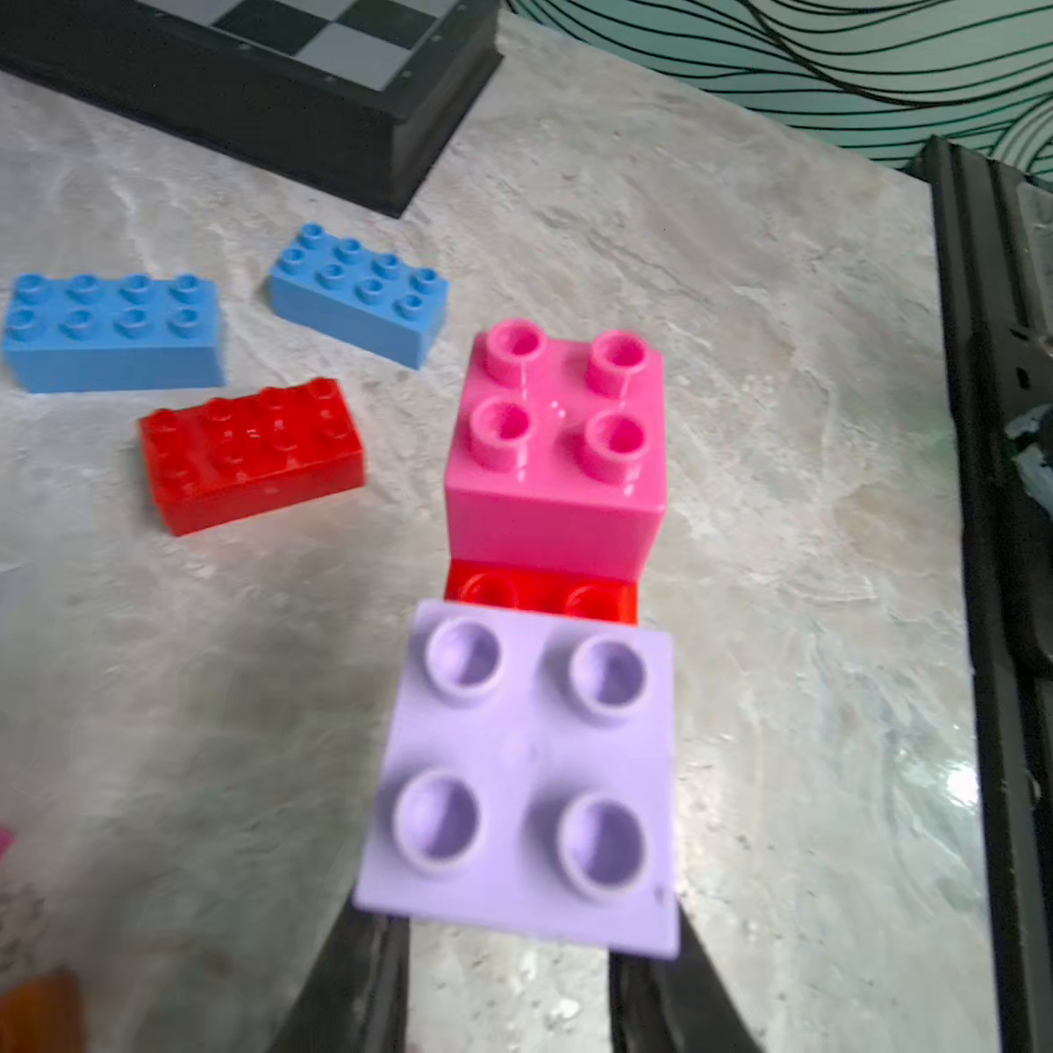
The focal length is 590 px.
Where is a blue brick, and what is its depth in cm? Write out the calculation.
Position in the image: (95, 334)
Edges: (110, 281), (113, 390)
Size in the image = sqrt((113 - 110)**2 + (390 - 281)**2) = 109 px
True size ~ 3.6 cm
Distance from the camera = focal length * true size / size in the image = 590 * 3.6 / 109 = 19.5 cm
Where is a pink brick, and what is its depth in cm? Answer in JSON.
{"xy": [575, 404], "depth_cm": 7.9}
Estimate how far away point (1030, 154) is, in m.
0.42
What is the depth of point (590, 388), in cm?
8.0
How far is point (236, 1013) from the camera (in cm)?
13.5
